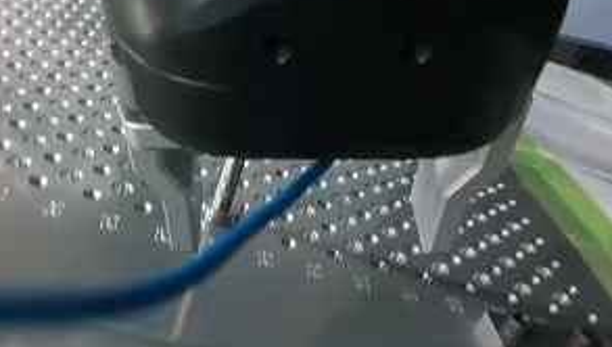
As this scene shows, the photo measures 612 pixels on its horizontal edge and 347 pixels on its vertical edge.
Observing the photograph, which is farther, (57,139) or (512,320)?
(57,139)

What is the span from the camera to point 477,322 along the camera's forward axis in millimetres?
252

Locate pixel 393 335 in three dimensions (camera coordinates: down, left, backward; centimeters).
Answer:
(5.8, -3.1, -22.6)

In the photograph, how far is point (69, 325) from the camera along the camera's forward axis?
0.584 ft

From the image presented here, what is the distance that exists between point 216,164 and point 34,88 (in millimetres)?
96

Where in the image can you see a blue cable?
(130, 295)

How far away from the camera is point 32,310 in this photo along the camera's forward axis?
0.177 metres

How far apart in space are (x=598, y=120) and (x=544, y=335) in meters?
0.534

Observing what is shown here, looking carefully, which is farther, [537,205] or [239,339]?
[537,205]

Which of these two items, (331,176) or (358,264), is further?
(331,176)

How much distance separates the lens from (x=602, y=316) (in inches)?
11.45

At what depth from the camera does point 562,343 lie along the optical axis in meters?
0.251

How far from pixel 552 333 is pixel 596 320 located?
0.044 metres

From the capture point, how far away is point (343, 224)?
28.4 cm

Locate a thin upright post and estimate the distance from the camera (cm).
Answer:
(226,189), 24.9 cm

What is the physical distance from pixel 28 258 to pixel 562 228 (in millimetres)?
287

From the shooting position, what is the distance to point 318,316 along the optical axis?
221mm

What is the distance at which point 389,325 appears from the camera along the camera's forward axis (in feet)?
0.758

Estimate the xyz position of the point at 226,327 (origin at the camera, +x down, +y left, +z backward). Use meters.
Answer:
(0.049, 0.025, -0.199)
